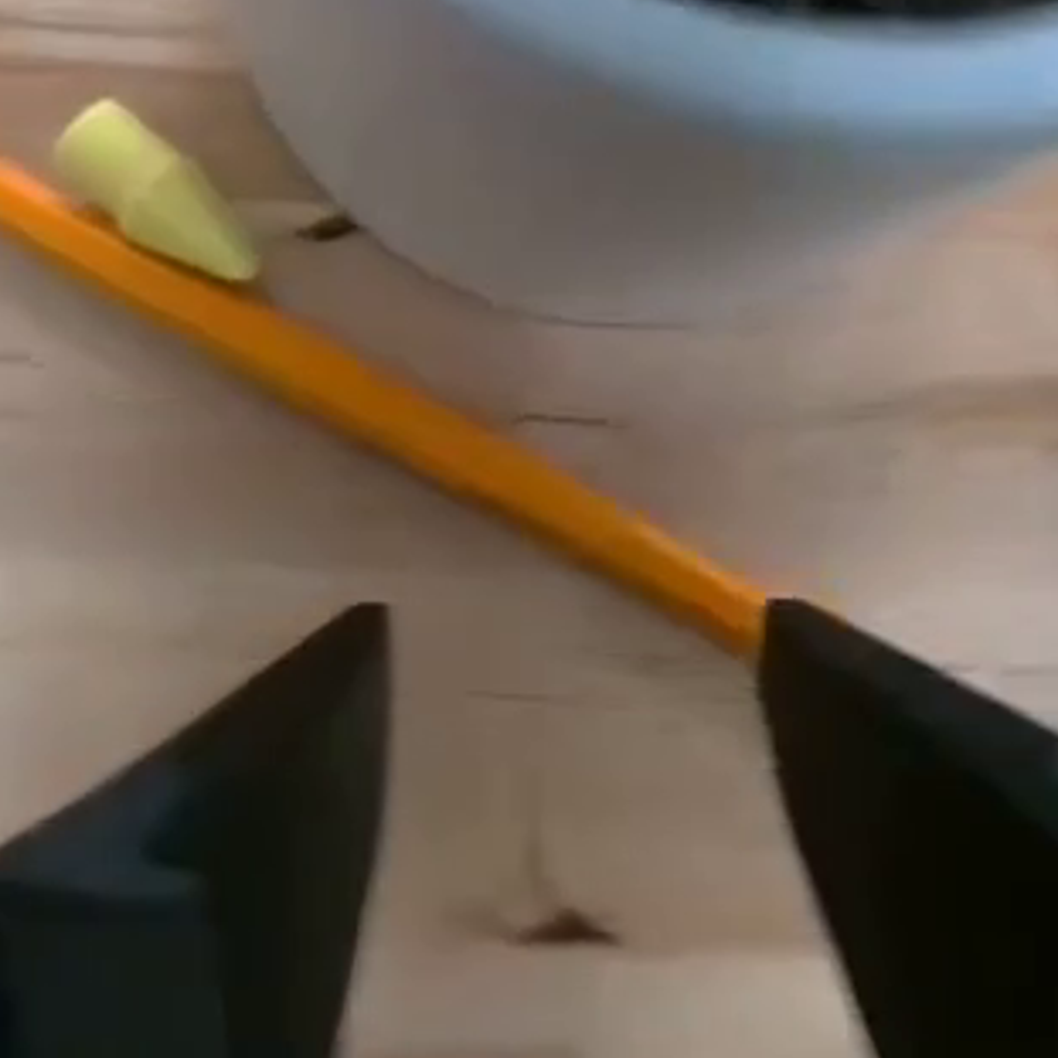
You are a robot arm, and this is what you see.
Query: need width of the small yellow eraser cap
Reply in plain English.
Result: Just about 1.1 centimeters.
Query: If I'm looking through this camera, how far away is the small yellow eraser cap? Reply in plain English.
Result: Looks like 12.4 centimeters.
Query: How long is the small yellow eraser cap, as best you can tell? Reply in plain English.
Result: Best guess, 2.7 centimeters.
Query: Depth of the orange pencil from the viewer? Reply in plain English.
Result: Estimated at 12.4 centimeters.
